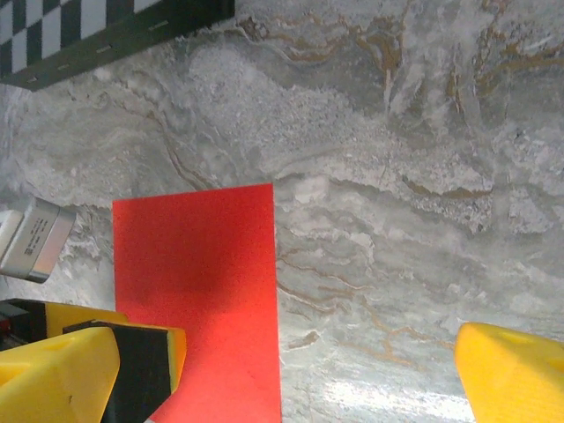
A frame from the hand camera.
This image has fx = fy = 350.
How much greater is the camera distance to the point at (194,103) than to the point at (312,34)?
roughly 6.1 centimeters
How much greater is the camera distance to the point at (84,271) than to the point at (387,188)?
roughly 19.0 centimeters
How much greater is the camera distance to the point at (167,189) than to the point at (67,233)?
roughly 9.5 centimeters
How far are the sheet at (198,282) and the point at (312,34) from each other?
roughly 19.0 centimeters
